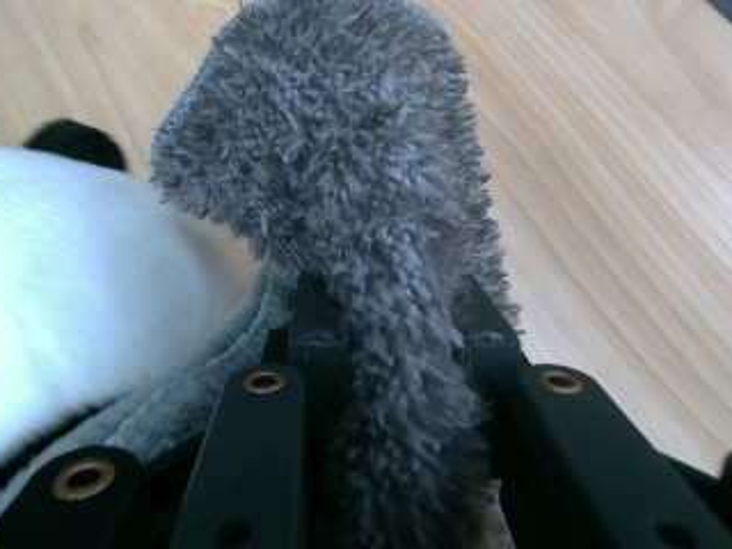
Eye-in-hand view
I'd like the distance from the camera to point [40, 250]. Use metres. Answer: About 0.119 m
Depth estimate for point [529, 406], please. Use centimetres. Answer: About 6.9 cm
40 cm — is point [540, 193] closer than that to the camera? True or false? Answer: True
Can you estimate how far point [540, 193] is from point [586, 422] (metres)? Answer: About 0.170 m
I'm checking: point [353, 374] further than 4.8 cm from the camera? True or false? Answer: True
